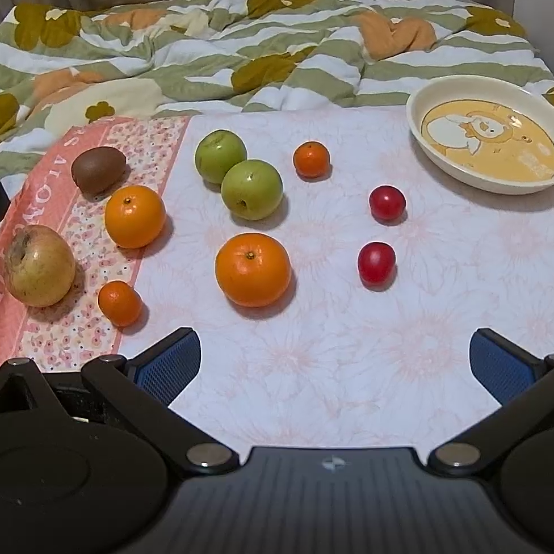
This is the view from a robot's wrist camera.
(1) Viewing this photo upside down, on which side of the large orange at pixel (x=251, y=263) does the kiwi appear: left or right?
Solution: Right.
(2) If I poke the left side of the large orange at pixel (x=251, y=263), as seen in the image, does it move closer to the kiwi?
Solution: No.
